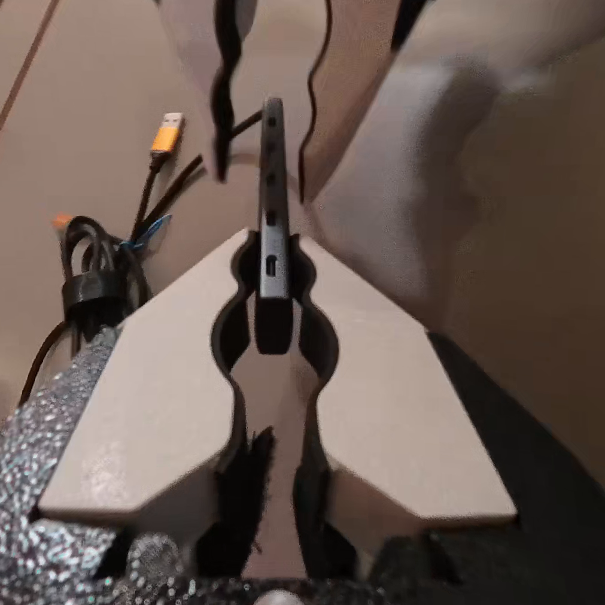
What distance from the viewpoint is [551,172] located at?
173 mm

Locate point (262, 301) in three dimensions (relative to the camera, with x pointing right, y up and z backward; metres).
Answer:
(-0.010, 0.001, -0.115)

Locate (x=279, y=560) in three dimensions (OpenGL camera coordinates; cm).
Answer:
(-0.9, -9.4, -18.0)

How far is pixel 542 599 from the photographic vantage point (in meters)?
0.058

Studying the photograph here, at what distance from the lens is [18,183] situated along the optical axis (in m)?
0.396

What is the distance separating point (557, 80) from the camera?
18.2 cm

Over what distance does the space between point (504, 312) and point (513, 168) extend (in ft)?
0.181

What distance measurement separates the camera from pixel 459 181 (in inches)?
7.49

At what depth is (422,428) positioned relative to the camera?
0.077 metres

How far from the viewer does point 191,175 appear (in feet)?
0.910

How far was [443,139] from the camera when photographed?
0.199 m

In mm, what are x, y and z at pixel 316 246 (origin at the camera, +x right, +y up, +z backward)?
(3, 15, -124)

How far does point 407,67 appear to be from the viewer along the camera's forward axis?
0.220 m
